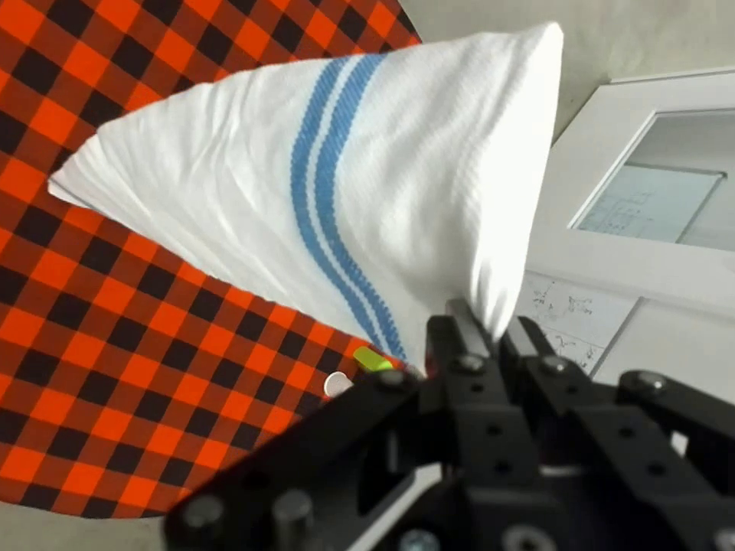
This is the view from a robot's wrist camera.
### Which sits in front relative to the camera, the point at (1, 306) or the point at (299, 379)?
The point at (1, 306).

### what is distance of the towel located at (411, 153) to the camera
16.6cm.

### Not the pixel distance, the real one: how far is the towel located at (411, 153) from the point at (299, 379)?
79.9cm.

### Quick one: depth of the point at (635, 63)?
240.6cm.

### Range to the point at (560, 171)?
159.7cm.

